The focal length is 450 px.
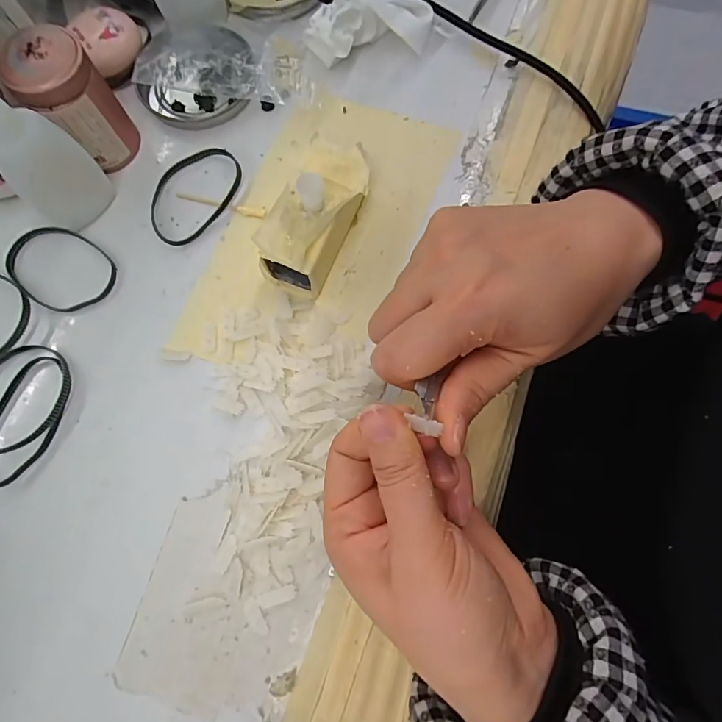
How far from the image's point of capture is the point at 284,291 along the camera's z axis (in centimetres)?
26.8

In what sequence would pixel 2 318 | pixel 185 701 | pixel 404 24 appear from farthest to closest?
pixel 404 24, pixel 2 318, pixel 185 701

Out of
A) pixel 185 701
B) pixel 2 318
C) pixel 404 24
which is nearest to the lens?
pixel 185 701

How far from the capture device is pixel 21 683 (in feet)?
0.73

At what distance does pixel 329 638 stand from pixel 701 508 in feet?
0.74

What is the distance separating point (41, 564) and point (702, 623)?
0.35 metres

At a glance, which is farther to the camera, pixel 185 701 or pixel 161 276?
pixel 161 276

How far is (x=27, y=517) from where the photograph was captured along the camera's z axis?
0.24 metres

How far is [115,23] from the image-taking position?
29.8 cm

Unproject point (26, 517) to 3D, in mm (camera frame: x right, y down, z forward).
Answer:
(-176, 83, 239)

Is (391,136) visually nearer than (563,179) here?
No

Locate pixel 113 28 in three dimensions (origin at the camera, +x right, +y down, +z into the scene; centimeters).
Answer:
(-16.2, -21.8, 29.7)

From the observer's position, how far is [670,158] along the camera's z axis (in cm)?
18.4

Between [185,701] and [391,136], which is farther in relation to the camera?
[391,136]

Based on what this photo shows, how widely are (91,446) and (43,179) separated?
151 mm

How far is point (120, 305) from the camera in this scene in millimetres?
270

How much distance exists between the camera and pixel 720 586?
0.25m

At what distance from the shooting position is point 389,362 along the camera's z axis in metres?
0.18

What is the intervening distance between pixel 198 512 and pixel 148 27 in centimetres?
33.5

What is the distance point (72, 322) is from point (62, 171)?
86 millimetres

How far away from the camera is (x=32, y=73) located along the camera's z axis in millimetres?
236

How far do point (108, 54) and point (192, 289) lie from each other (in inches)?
6.81

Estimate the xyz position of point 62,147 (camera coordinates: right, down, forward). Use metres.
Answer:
(-0.166, -0.119, 0.253)
